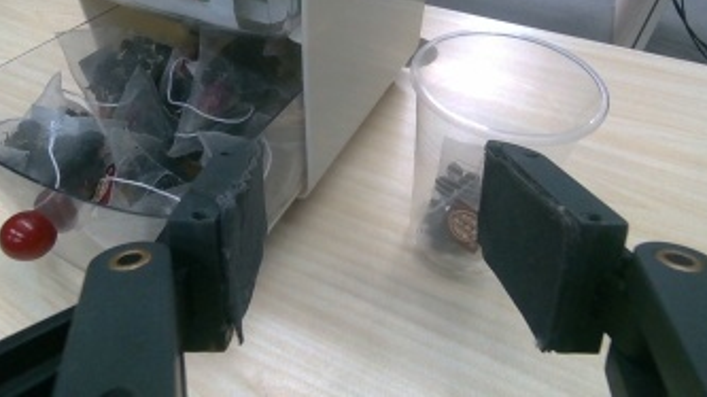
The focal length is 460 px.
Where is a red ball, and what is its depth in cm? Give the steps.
Position in the image: (26, 236)
Edge pixels: (17, 216), (38, 257)
Apparent size = √((38 − 17)² + (257 − 216)²) = 46 px
Real size ≈ 1.6 cm
Distance from the camera = focal length × real size ÷ apparent size = 460 × 1.6 ÷ 46 = 16.0 cm
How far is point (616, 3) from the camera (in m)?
1.709
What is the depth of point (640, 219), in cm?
24.2
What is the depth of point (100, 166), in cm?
19.0
